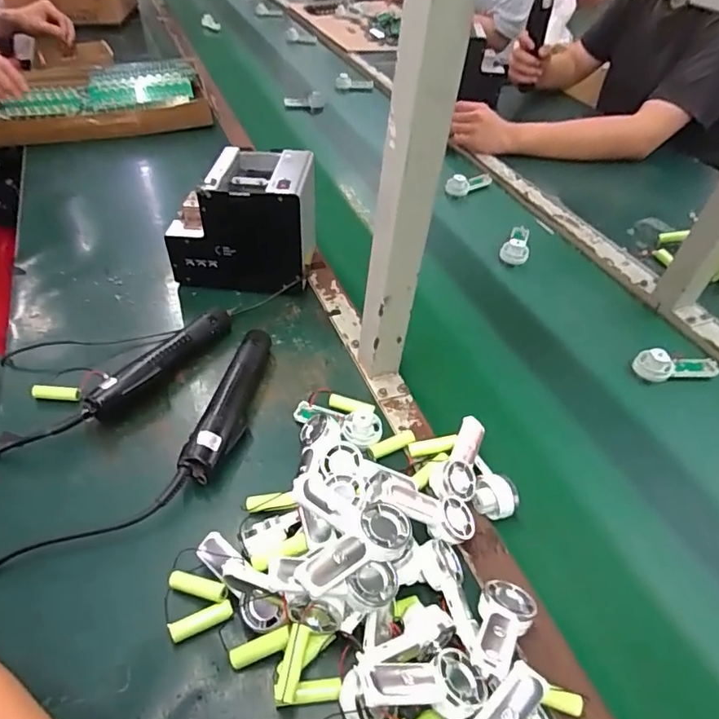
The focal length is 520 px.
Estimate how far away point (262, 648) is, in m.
0.396
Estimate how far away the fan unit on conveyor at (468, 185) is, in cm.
96.9
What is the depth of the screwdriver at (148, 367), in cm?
60.8
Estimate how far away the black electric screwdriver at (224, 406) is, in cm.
57.1
